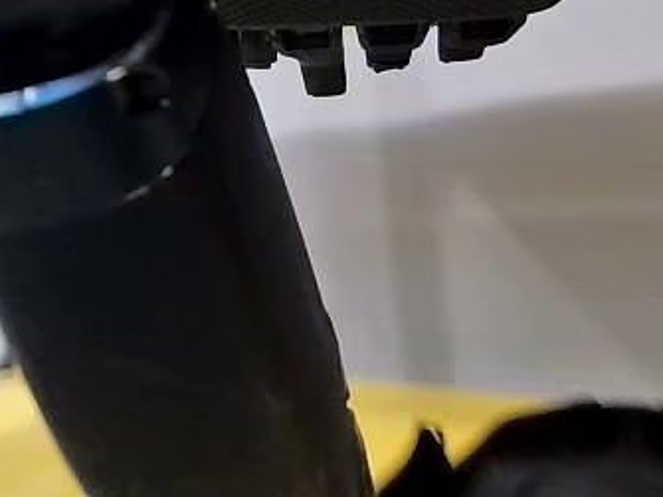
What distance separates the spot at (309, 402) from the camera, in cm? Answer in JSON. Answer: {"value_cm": 8}
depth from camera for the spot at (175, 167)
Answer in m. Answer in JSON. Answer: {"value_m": 0.06}
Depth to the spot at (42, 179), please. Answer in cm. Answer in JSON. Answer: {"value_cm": 6}
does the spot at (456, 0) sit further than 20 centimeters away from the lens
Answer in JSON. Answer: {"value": false}
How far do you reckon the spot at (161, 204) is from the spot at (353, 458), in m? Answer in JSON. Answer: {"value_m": 0.05}
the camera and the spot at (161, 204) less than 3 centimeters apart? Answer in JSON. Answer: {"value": false}
